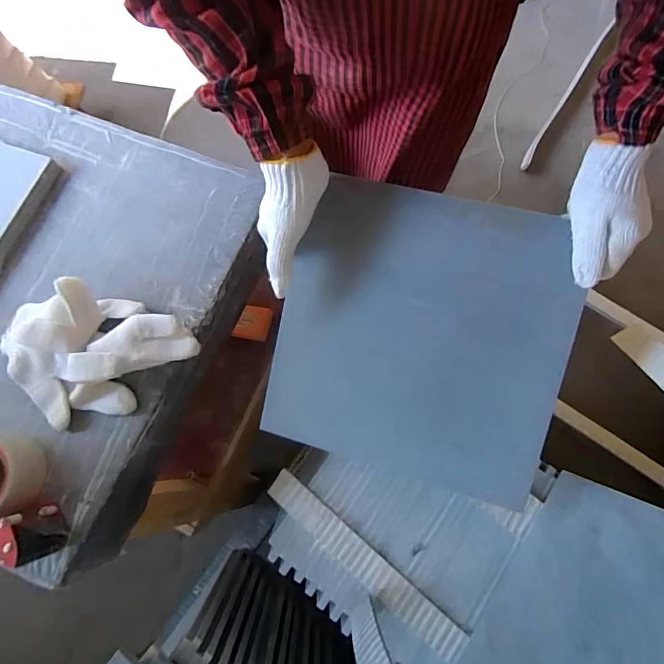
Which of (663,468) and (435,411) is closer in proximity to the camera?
(435,411)

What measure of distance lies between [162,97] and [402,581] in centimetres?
143.8

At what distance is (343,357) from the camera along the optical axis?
0.49 meters

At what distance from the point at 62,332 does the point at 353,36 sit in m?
0.42

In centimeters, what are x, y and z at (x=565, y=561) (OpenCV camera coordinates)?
(25.6, 24.8, 44.6)

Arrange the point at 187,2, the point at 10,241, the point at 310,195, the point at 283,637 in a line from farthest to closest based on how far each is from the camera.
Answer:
the point at 283,637, the point at 10,241, the point at 310,195, the point at 187,2

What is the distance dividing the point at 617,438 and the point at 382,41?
0.81m

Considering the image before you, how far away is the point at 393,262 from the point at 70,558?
0.45m

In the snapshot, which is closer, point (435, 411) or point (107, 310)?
point (435, 411)

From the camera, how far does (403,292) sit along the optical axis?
1.486 feet

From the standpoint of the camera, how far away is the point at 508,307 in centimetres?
39.0

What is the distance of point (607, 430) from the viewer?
79.6 centimetres

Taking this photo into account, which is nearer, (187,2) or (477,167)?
(187,2)

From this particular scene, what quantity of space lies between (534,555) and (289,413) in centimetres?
33.6

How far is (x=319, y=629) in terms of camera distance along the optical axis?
772mm

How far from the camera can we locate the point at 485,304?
402 mm

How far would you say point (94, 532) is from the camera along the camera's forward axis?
1.560 feet

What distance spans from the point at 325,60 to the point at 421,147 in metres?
0.18

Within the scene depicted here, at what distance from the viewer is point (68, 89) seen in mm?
1206

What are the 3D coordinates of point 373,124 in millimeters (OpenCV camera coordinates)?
(62, -298, 568)

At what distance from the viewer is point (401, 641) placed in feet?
1.74

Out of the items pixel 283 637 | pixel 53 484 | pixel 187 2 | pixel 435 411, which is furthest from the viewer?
pixel 283 637

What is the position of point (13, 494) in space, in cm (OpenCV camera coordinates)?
(-30.6, 15.5, 45.2)
